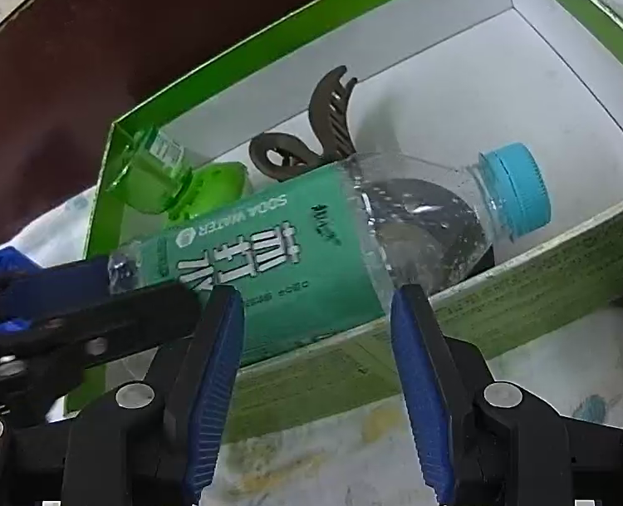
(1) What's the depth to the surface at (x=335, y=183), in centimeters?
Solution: 15.4 cm
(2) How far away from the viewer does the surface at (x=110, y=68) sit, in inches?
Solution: 12.3 in
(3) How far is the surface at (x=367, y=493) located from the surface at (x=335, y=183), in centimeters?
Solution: 12.5 cm
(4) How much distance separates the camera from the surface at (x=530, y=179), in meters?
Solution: 0.147 m
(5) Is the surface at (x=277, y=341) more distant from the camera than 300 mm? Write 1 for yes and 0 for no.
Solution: 0
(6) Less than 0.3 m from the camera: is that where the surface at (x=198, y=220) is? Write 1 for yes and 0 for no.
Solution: 1
